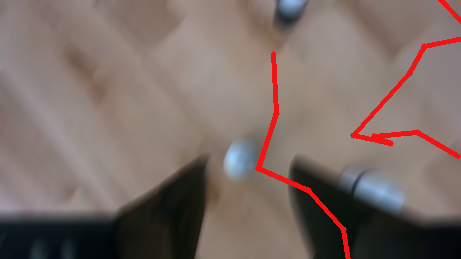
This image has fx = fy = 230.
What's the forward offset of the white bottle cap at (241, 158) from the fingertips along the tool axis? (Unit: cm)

1.5 centimetres.

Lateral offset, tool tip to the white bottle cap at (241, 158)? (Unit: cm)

0.5 centimetres left.

